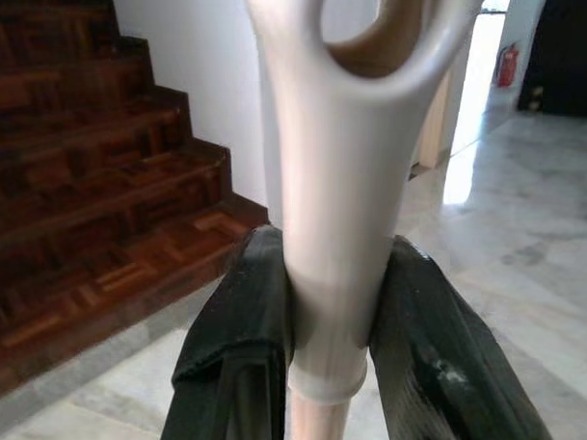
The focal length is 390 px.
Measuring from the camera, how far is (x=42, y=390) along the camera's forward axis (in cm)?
91.9

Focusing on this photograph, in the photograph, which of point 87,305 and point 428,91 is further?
point 87,305

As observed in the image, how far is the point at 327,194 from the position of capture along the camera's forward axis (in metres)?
0.063

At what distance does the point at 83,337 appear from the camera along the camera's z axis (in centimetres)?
94.4

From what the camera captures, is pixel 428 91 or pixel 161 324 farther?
pixel 161 324

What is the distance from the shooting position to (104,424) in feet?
2.972

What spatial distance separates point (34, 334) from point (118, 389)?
0.770ft

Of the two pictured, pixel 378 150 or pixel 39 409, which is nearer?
pixel 378 150

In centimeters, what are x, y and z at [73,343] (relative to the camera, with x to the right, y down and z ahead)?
(-51.8, 29.1, 93.1)

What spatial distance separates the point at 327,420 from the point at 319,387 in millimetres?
22

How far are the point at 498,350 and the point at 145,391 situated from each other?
1068 mm

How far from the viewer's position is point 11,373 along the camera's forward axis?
33.85 inches

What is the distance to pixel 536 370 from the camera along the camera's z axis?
3.226 feet

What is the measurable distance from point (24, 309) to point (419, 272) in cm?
114.0

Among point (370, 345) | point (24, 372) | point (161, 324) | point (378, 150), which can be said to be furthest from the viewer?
point (161, 324)

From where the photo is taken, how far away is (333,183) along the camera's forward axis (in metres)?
0.062

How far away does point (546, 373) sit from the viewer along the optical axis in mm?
974

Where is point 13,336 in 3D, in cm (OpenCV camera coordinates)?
(-63.6, 26.5, 90.2)

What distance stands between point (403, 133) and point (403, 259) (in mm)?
30

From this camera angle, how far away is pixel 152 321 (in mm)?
1074

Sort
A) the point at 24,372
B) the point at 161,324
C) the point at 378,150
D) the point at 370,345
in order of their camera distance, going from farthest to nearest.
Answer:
the point at 161,324
the point at 24,372
the point at 370,345
the point at 378,150

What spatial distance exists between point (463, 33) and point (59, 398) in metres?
1.160

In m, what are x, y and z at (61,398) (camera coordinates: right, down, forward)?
(-0.559, 0.429, 0.954)
